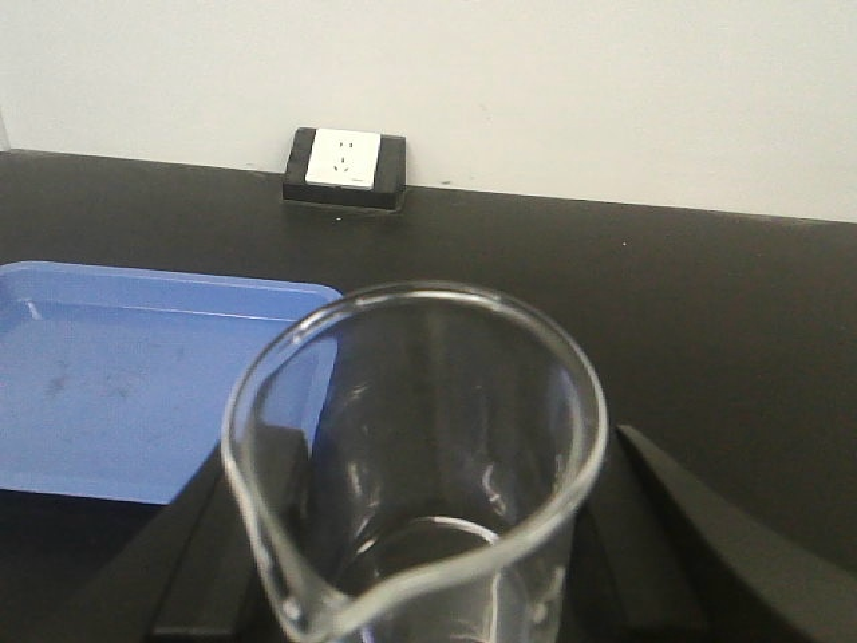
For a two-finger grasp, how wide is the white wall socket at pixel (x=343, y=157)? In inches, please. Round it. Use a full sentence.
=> For the white wall socket at pixel (x=343, y=157), the width is 3 in.
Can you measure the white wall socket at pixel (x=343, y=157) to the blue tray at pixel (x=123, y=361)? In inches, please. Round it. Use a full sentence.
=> The straight-line distance between the white wall socket at pixel (x=343, y=157) and the blue tray at pixel (x=123, y=361) is 16 in.
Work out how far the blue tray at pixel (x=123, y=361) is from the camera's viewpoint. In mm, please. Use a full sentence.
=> From where the picture was taken, the blue tray at pixel (x=123, y=361) is about 551 mm away.
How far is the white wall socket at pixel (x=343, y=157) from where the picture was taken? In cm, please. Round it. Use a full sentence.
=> The range from the camera to the white wall socket at pixel (x=343, y=157) is 86 cm.
